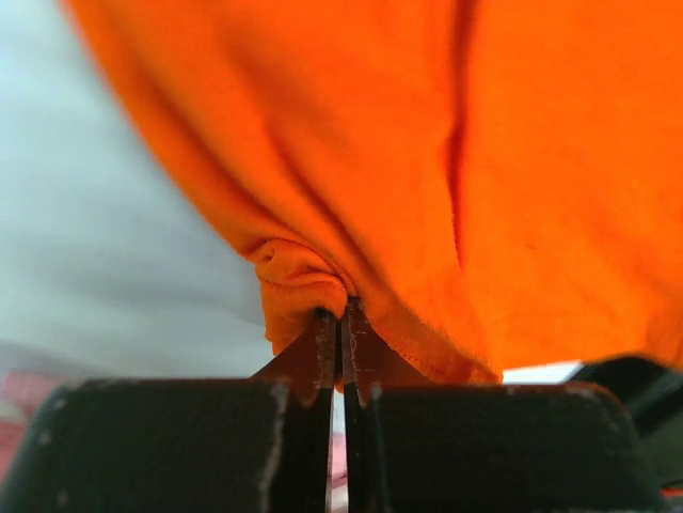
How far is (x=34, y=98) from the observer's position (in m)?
0.107

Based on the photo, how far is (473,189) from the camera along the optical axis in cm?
12.7

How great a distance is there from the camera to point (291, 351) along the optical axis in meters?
0.096

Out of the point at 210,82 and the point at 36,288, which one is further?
the point at 36,288

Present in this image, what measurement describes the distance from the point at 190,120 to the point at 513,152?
0.091 meters

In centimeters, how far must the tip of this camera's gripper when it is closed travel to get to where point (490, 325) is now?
5.6

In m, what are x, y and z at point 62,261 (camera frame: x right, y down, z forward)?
(-0.094, 0.000, 0.137)

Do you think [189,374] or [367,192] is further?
[189,374]

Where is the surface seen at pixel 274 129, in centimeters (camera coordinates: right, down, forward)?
(-1.9, -3.5, 11.2)

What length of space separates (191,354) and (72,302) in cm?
4.6

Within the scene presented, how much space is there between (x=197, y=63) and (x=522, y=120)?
88 mm

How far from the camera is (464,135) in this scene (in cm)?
11.9

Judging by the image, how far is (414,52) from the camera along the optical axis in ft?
0.349

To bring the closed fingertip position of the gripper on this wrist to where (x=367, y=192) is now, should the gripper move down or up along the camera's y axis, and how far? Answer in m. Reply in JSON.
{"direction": "up", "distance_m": 0.037}

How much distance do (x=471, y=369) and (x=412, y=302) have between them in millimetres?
42

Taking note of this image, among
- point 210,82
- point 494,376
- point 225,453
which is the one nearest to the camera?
point 225,453

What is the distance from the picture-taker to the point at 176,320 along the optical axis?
15.3 cm

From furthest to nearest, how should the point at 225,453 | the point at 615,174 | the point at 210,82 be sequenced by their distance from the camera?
the point at 615,174 > the point at 210,82 > the point at 225,453

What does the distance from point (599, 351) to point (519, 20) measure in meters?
0.127

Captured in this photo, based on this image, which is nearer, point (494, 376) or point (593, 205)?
point (593, 205)

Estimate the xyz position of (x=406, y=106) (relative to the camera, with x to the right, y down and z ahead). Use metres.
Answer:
(0.016, -0.042, 0.113)

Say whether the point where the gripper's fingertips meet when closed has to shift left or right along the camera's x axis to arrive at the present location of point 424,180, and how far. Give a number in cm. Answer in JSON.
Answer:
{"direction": "right", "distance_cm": 2.5}

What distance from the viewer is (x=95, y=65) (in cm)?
10.3

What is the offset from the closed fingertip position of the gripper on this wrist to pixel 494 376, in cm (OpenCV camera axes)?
(6.0, 2.8, 1.2)

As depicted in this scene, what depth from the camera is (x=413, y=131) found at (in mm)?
116

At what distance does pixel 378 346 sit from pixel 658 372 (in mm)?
160

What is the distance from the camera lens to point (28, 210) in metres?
0.125
